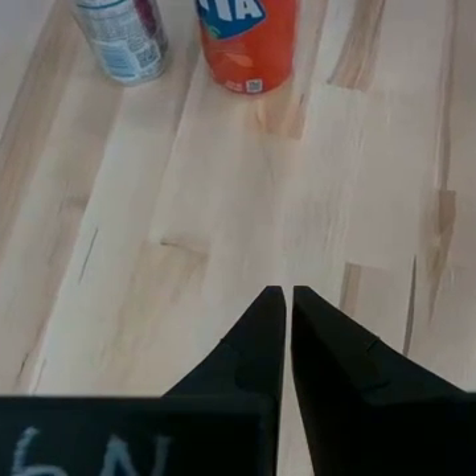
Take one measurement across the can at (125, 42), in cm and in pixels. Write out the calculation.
Physical size ≈ 5.2 cm
Edges: (89, 42), (167, 42)
Size in pixels = 167 - 89 = 78 px
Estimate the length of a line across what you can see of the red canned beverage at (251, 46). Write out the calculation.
Physical size ≈ 5.8 cm
Edges: (202, 46), (294, 46)
Size in pixels = 294 - 202 = 92 px
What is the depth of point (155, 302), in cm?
27.4
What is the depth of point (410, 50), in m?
0.320
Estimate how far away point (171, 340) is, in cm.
26.8
